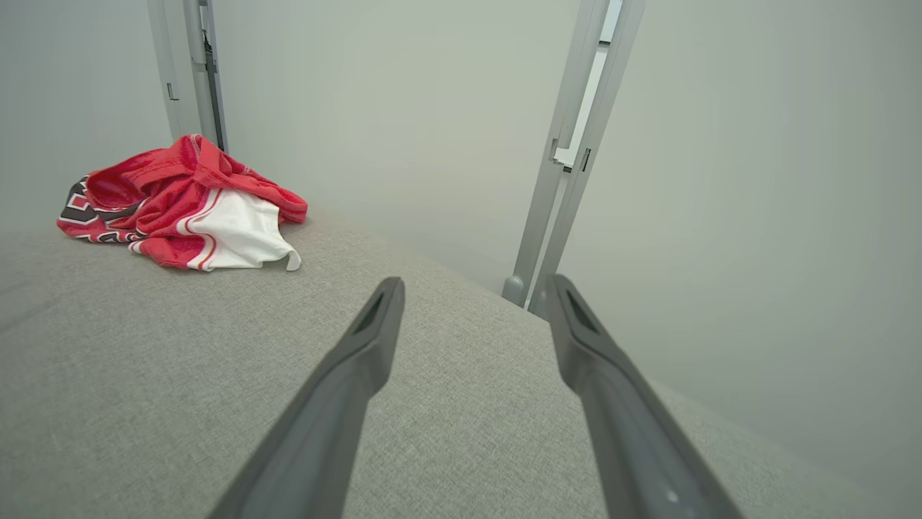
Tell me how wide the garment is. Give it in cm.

20.0 cm.

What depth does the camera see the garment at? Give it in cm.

36.5 cm.

